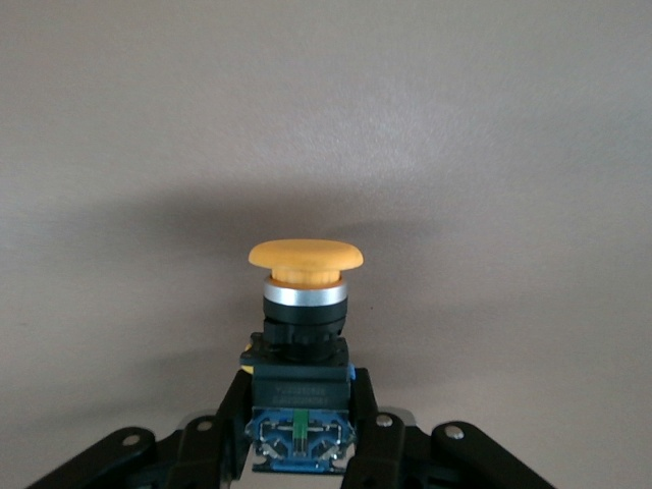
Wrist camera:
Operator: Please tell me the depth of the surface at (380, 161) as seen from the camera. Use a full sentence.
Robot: The surface at (380, 161) is at a depth of 170 mm.
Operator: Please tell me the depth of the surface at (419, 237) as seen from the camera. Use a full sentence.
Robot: The surface at (419, 237) is at a depth of 175 mm.
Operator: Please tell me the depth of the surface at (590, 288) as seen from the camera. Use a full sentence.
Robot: The surface at (590, 288) is at a depth of 182 mm.
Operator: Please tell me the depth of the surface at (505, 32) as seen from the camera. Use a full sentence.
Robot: The surface at (505, 32) is at a depth of 164 mm.
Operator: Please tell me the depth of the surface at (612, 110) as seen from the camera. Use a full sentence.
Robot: The surface at (612, 110) is at a depth of 170 mm.
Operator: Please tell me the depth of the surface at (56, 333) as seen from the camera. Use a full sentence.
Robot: The surface at (56, 333) is at a depth of 175 mm.
